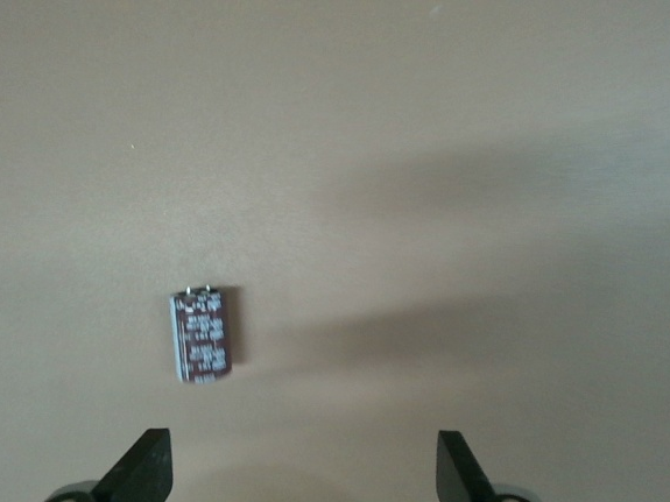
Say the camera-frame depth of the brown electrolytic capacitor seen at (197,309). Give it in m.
About 0.23m.
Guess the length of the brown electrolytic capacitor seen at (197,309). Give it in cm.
About 5cm.
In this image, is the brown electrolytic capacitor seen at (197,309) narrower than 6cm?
Yes.
